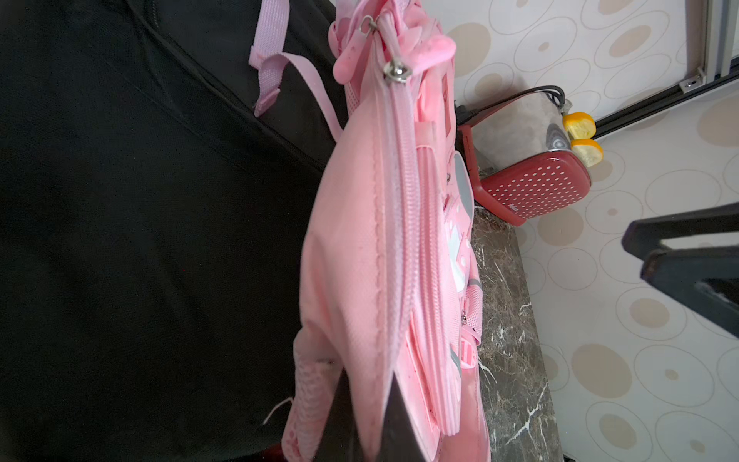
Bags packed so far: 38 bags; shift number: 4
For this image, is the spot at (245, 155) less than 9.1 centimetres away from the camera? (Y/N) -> N
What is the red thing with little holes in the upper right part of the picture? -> It looks like a red plastic basket.
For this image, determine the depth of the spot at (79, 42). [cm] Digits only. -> 13.5
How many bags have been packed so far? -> 38 bags
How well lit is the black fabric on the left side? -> Dim and deeply shadowed
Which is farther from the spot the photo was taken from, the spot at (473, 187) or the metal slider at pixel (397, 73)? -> spot at (473, 187)
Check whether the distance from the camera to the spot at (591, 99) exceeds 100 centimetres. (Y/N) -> N
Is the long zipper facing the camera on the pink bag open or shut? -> It appears to be zipped shut.
